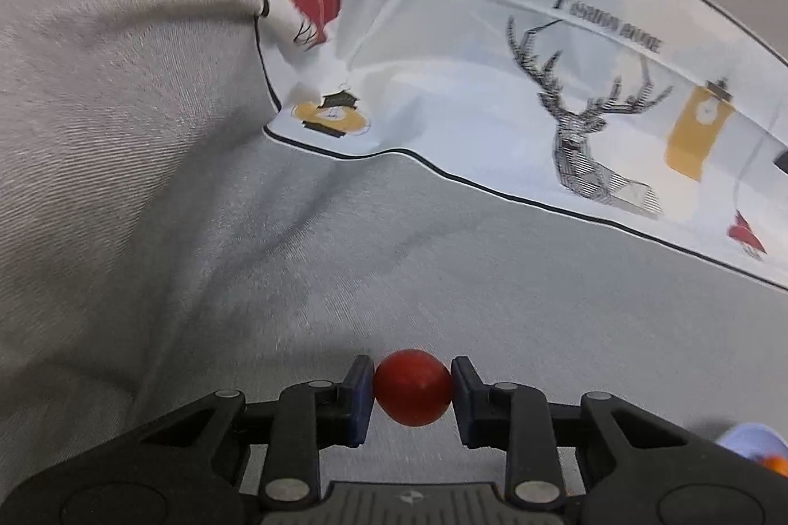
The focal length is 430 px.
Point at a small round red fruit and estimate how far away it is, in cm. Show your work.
Location: (412, 385)
Edge pixels: (381, 362), (444, 411)
Apparent size = √((444 - 381)² + (411 - 362)²) = 80 px
True size ≈ 2.8 cm
Distance from the camera = focal length · true size / apparent size = 430 · 2.8 / 80 = 15.1 cm
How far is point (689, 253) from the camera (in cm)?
35.9
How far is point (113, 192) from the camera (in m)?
0.117
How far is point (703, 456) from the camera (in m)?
0.060
